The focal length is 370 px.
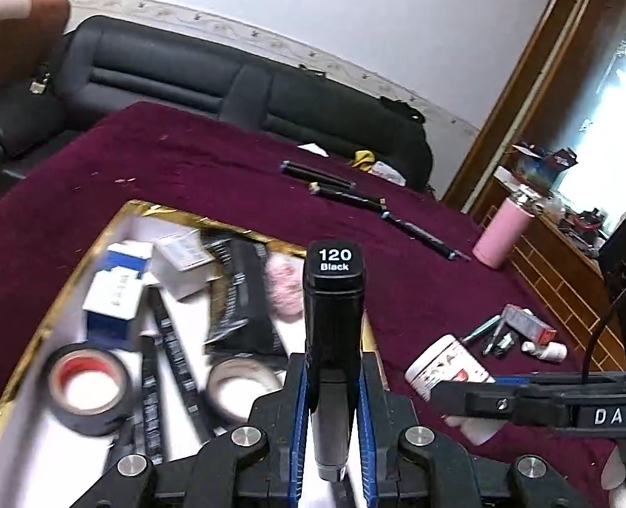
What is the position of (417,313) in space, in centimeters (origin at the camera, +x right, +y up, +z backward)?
(12.9, -7.2, -44.0)

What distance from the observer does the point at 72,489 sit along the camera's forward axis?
138mm

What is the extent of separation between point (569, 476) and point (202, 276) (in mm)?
436

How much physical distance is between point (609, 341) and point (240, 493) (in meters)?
1.254

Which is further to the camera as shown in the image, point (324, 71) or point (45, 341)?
point (324, 71)

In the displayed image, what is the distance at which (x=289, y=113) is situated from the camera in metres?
1.537

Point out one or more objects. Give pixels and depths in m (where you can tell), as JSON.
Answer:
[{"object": "black marker", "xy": [332, 309], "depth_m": 0.090}, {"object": "black sofa", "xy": [180, 84], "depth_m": 1.366}, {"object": "gold-edged tray", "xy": [0, 406]}, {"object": "black pouch", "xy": [237, 293], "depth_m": 0.283}]

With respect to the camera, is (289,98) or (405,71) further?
(405,71)

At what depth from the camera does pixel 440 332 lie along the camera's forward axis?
423mm

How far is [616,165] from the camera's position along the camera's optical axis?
110.5 centimetres

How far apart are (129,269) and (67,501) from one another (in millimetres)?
169

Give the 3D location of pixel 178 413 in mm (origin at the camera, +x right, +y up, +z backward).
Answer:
(-87, -101, -211)

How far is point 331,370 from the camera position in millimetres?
102

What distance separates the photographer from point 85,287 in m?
0.233

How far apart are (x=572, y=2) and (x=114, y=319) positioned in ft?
7.367

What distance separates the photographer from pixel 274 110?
59.53 inches

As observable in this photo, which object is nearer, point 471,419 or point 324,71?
point 471,419

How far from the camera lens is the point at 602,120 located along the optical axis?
118.6 centimetres
